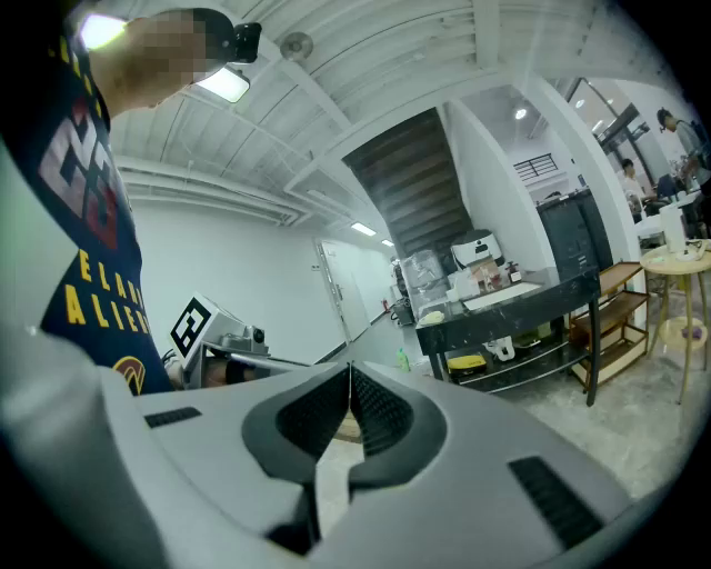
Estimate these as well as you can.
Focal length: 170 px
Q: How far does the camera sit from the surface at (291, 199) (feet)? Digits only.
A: 7.7
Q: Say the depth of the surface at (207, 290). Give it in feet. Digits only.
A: 4.6
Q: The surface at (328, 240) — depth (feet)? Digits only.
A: 11.2
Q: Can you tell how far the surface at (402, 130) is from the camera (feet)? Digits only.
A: 5.2
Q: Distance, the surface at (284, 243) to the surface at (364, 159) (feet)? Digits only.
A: 5.5
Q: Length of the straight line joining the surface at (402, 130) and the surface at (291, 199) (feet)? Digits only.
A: 6.0
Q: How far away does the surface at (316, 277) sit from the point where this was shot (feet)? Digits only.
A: 9.2
